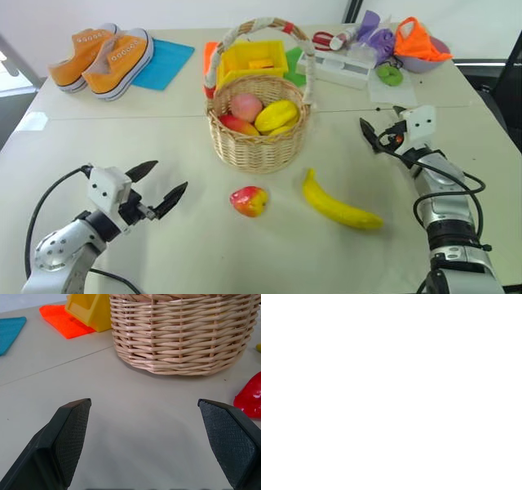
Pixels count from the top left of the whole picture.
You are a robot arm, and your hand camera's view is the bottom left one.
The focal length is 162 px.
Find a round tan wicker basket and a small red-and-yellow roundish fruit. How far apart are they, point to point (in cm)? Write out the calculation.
Round tan wicker basket: pixel (181, 332), depth ≈ 17.5 cm
Small red-and-yellow roundish fruit: pixel (251, 396), depth ≈ 15.8 cm
Gap across the image ≈ 9.4 cm
Depth gap = 17.5 - 15.8 = 1.7 cm
Total distance = √(gap across the image² + depth gap²) = √(9.4² + 1.7²) = 9.6 cm
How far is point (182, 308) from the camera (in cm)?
16.1
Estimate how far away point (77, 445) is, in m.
0.079
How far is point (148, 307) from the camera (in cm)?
16.9
